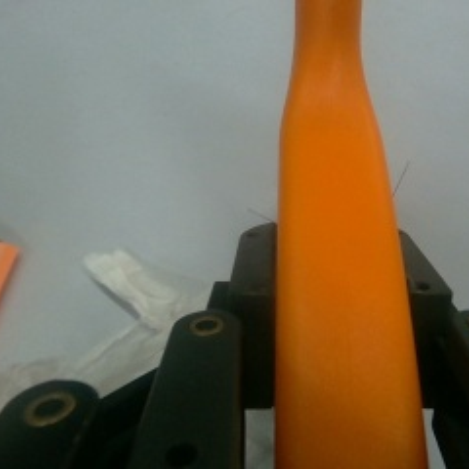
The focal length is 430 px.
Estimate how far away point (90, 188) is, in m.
0.184
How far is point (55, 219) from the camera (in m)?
0.178
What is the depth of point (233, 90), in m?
0.202
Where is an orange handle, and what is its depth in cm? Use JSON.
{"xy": [348, 395], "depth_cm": 6.6}
